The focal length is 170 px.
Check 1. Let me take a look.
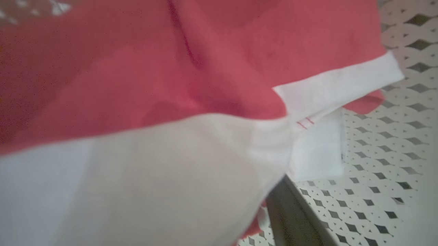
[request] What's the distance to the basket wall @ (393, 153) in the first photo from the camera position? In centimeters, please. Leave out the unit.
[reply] 11.6
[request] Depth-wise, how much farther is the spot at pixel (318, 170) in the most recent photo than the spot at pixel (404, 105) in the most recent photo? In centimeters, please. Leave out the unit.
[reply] 5.9
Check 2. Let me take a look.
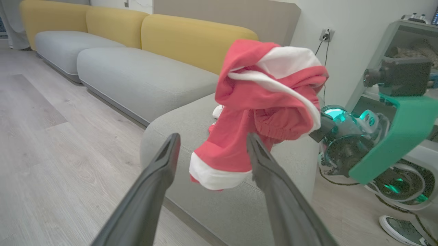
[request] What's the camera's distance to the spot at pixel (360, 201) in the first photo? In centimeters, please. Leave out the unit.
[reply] 13.9
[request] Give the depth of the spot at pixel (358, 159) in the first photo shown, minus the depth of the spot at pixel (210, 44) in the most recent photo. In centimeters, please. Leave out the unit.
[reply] -112.6
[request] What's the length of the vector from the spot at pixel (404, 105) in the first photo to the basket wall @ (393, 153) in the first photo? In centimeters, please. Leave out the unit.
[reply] 3.8
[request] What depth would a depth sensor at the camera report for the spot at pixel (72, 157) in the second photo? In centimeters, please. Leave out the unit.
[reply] 79.2
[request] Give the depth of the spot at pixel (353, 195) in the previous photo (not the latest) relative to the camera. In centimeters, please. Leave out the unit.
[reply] 14.5
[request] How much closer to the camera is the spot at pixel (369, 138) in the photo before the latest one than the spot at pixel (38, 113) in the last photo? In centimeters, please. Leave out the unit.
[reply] 91.3
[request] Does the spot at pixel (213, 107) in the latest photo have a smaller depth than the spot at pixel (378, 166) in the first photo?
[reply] no
